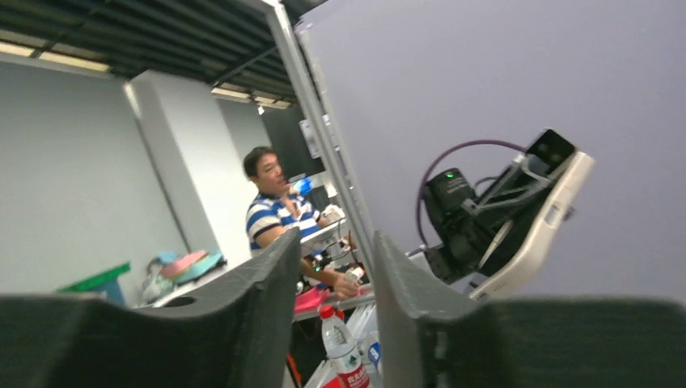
Q: What is the distance between the surface at (184,190) and the surface at (63,269), measured point to point? Round it.
A: I get 1.1 m.
Q: How far is the surface at (2,255) located from the surface at (85,73)? Round it.
A: Close to 1.6 m.
Q: What's the z-distance of the surface at (527,49) from the camera? Round it.
A: Its depth is about 0.7 m.
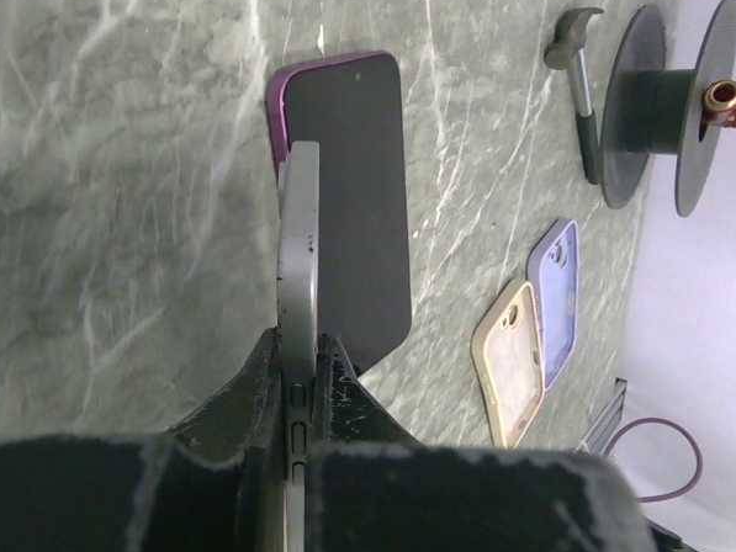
Q: What is the distance between the surface at (401,147) and the surface at (191,186), measured point to point? Round it.
A: I get 0.1 m.
Q: How far is the surface at (102,377) located from the surface at (503,424)? Round it.
A: Close to 0.3 m.
Q: What's the z-distance of the surface at (191,186) from the camera? Round it.
A: Its depth is about 0.2 m.
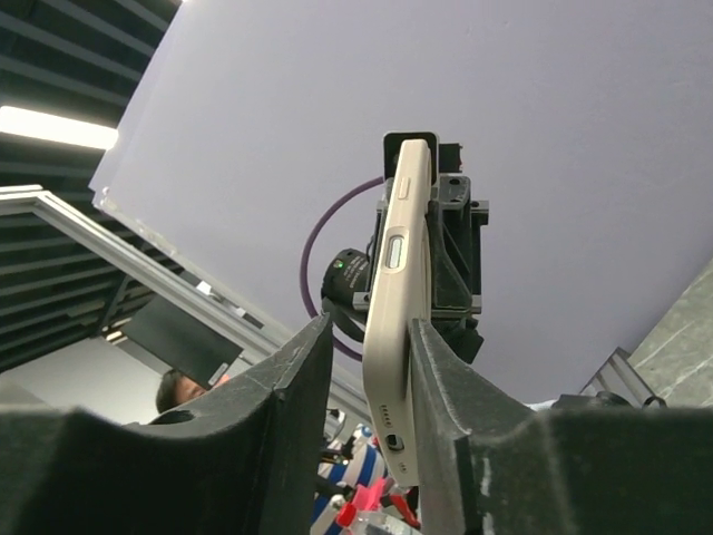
Q: What is the distance between the surface at (387,54) and the surface at (58,155), measured point to point? Round it.
A: I get 2.5 m.
Q: How far is the surface at (281,48) located from the surface at (492,302)? Round it.
A: Close to 0.5 m.
Q: What's the z-distance of the surface at (12,29) from the camera? Round it.
A: Its depth is about 2.1 m.
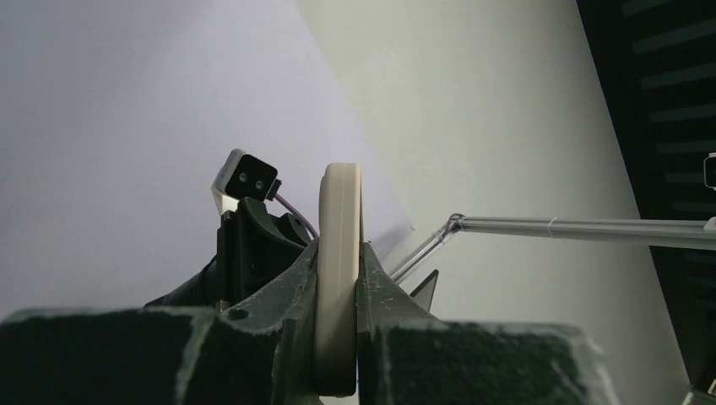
Q: What is the distance between the surface at (142,347) and the surface at (648,84), measured point to point? Round it.
A: I get 2.1 m.
Q: How far is the surface at (512,18) located from the surface at (571,278)? Round it.
A: Close to 1.0 m.
Q: What's the z-distance of the surface at (512,18) from the camera? Round it.
A: Its depth is about 1.3 m.
